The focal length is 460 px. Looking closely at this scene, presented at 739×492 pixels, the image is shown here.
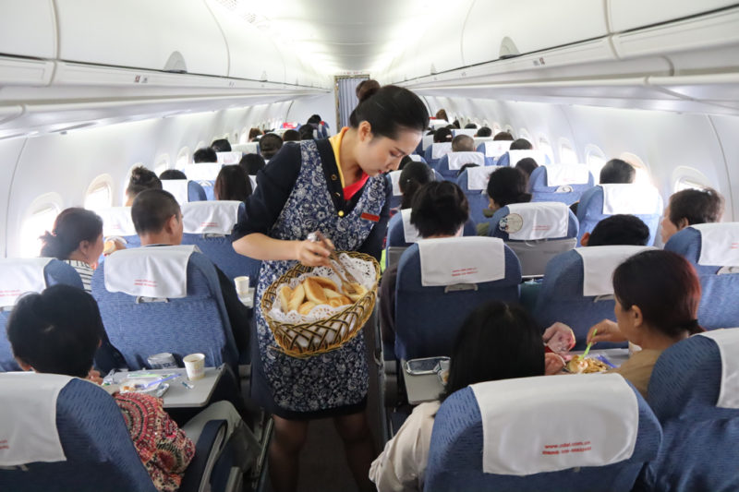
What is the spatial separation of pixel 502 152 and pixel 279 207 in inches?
275

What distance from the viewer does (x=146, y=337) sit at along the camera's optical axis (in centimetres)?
222

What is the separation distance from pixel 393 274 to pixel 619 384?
63.1 inches

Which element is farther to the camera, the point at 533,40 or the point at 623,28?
the point at 533,40

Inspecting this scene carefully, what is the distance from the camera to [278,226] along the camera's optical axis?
5.62ft

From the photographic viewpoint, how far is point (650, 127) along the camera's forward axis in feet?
16.2

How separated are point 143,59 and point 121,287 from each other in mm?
1474

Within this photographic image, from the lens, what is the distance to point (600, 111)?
591cm

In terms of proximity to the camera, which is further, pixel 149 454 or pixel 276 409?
pixel 276 409

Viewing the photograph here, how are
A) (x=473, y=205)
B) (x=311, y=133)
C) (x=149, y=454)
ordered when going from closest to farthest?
(x=149, y=454) < (x=473, y=205) < (x=311, y=133)

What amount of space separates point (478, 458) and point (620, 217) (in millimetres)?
1936

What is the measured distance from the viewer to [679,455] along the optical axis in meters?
1.31

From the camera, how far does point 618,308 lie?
5.56 ft

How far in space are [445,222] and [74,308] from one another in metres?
1.80

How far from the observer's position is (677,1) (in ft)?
5.32

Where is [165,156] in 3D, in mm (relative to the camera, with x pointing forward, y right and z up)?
(7219, -3202, 1409)

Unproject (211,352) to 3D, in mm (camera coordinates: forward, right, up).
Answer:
(2270, -783, -525)

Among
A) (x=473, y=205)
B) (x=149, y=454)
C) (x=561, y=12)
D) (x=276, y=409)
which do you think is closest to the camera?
(x=149, y=454)

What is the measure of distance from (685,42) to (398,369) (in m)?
1.90

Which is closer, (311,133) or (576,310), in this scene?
(576,310)

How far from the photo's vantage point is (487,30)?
423cm

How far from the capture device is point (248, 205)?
5.49 feet

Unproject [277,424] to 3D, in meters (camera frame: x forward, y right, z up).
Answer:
(1.91, -0.38, -0.74)
